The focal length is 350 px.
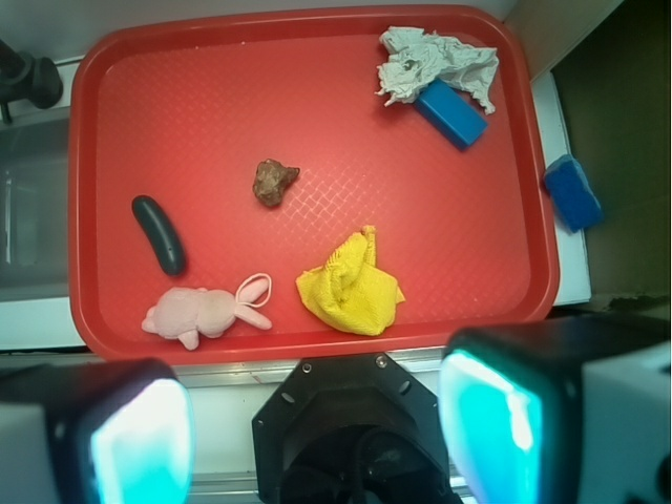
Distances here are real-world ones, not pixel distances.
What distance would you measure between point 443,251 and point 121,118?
12.92 inches

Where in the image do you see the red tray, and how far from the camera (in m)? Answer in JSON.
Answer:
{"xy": [189, 114], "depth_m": 0.321}

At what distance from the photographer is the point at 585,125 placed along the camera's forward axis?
0.29 meters

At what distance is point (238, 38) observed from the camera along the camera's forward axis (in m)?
0.32

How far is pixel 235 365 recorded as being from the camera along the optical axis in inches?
11.71

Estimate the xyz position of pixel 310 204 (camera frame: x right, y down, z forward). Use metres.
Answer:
(-0.008, -0.048, 0.314)

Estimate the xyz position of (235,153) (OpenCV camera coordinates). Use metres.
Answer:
(-0.077, -0.095, 0.318)

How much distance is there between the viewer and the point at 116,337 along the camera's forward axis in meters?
0.30

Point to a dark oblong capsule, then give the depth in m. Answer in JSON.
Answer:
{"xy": [160, 233], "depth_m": 0.291}

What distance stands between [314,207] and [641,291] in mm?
279

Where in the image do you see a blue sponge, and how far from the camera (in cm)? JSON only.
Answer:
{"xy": [573, 191], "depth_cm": 28.6}

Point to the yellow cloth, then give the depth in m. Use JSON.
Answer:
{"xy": [351, 289], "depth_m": 0.279}

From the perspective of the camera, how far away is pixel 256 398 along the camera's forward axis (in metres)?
0.30

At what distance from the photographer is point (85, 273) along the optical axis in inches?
11.70

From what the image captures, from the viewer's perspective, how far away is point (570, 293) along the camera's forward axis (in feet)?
1.00

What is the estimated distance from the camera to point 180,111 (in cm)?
32.1

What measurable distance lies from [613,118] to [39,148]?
0.52 metres

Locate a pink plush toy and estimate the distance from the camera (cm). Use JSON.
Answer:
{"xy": [202, 310], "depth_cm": 28.0}

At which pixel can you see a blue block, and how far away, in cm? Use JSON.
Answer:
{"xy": [450, 112], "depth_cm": 31.2}

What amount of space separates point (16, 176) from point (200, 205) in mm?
198
